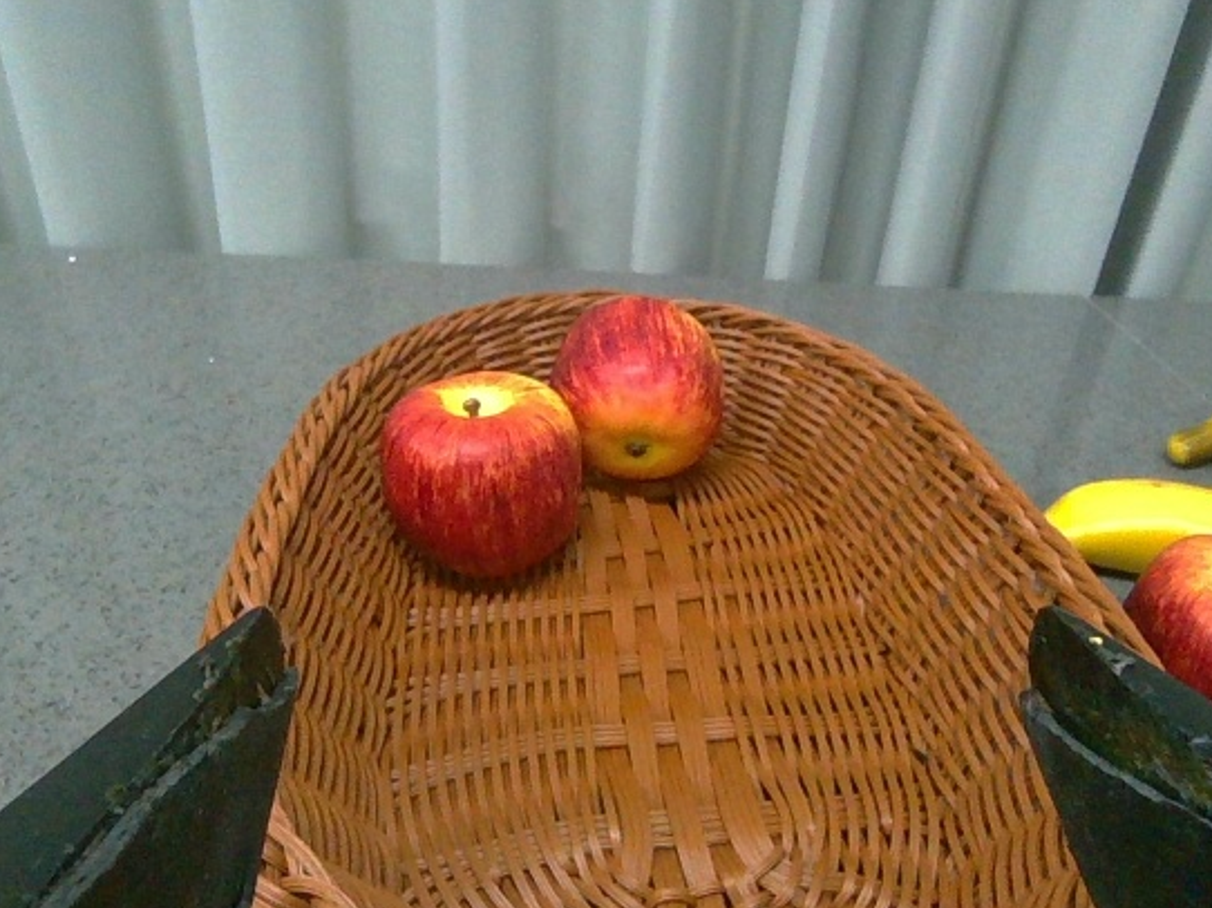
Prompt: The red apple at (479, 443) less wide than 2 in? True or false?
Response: False.

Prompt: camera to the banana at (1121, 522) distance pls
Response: Close to 13.7 in.

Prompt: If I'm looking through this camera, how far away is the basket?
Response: Somewhere near 10.6 in.

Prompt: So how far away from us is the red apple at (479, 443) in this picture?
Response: Depth: 11.6 in.

